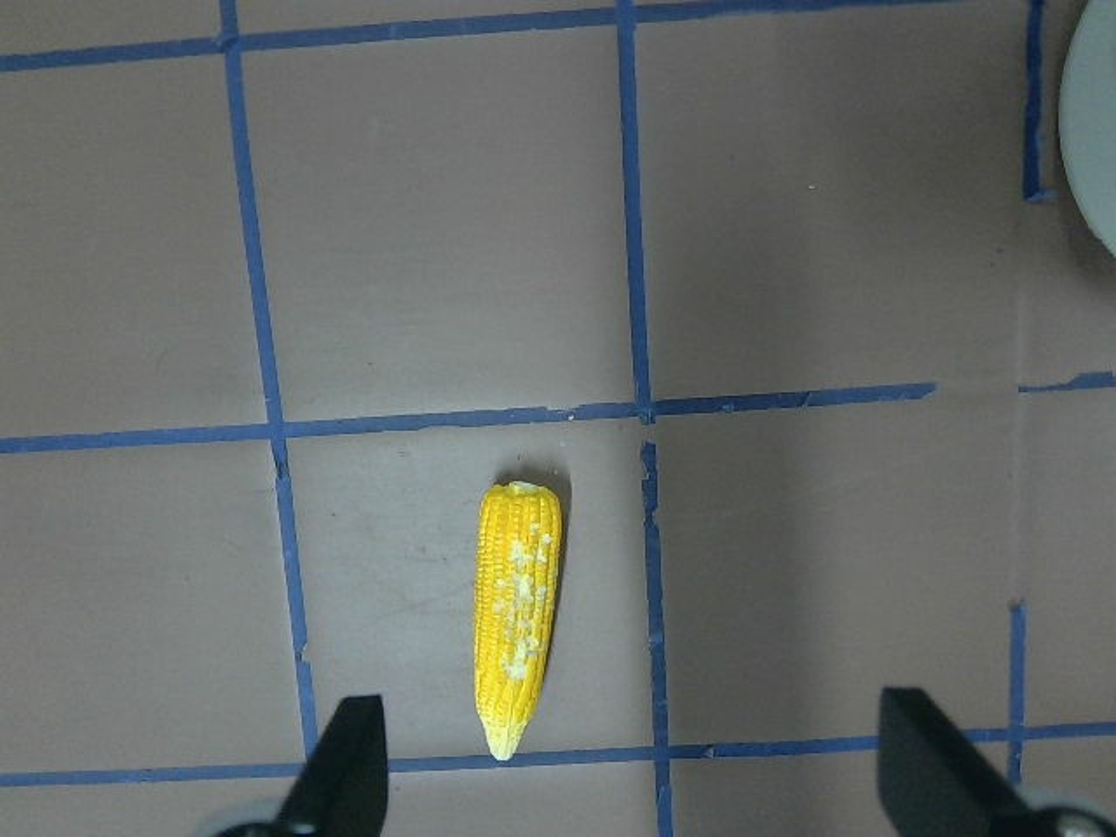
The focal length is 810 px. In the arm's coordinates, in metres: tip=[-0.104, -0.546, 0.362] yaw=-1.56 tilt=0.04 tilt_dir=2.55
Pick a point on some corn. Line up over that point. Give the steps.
Corn: at (520, 515)
Spot straight below the gripper: (595, 433)
Error right in the image ≈ -0.045 m
Error up in the image ≈ -0.045 m
Image right, in the arm's axes = (cos(yaw), sin(yaw)) = (cos(-1.56), sin(-1.56)) = (0.011, -1.000)
Image up, in the arm's axes = (-sin(yaw), cos(yaw)) = (1.000, 0.011)
Move = error right × image right + error up × image up = -0.045 × (0.011, -1.000) + (-0.045) × (1.000, 0.011) = (-0.045, 0.045) m
New position = tip + move = (-0.104, -0.546) + (-0.045, 0.045) = (-0.149, -0.501) m
Length of the move = √((-0.045)² + 0.045²) = 0.064 m
Already lined up (within 0.02 m)? 0.064 ≥ 0.02, so no
